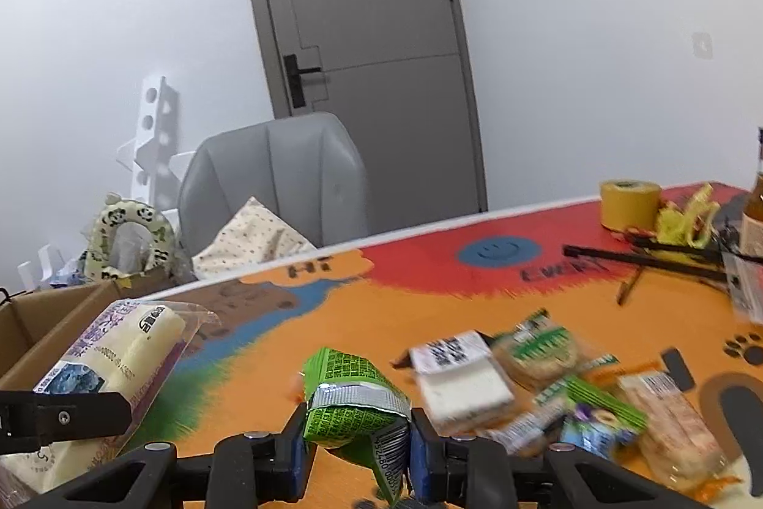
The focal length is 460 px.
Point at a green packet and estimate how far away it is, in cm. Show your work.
Pixel: (352, 403)
Edges: (334, 453), (388, 381)
Span in pixels = √((388 - 334)² + (453 - 381)²) = 90 px
True span ≈ 2.6 cm
Depth = focal length × true span / span in pixels = 460 × 2.6 / 90 = 13.3 cm
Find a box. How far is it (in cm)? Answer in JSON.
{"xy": [16, 345], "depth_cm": 35.0}
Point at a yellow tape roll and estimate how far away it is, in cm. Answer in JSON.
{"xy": [631, 204], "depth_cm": 46.2}
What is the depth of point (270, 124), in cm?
112.4
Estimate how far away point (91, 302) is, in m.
0.29
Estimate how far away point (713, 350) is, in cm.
26.9
